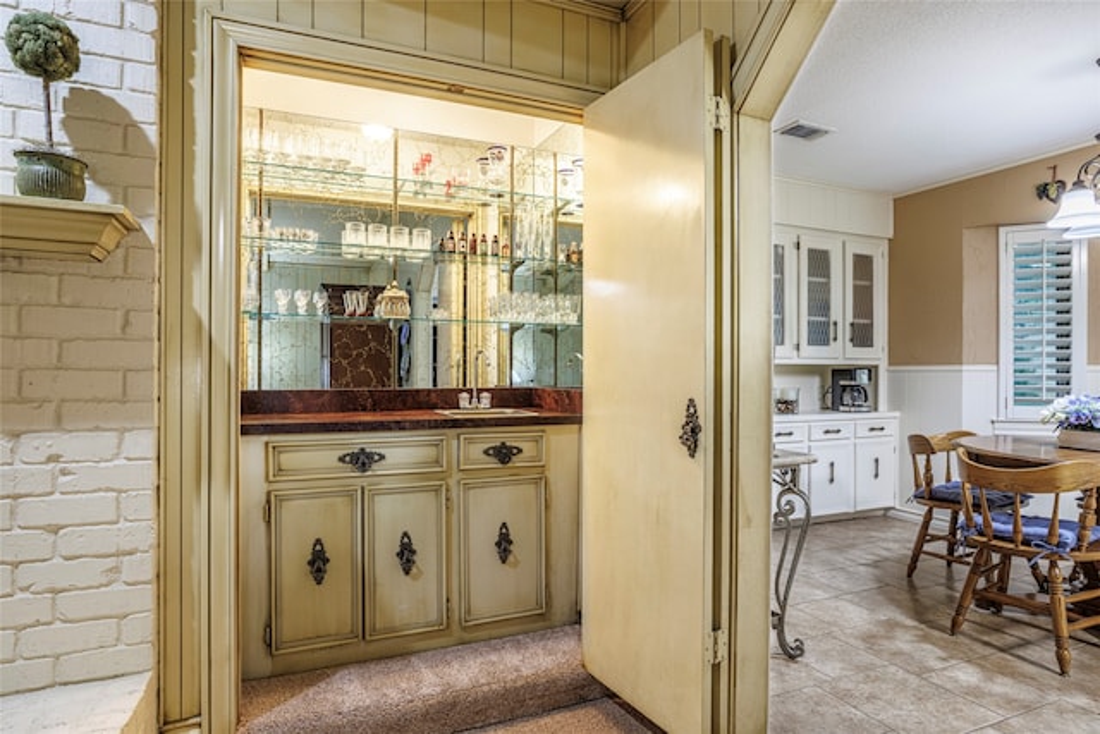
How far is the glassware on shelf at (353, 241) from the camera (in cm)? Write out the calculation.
Edges: (353, 221), (353, 258)
Real size ≈ 18.6 cm
Apparent size = 258 - 221 = 37 px
Focal length ≈ 650 px
Depth = focal length × real size / apparent size = 650 × 18.6 / 37 = 326.8 cm
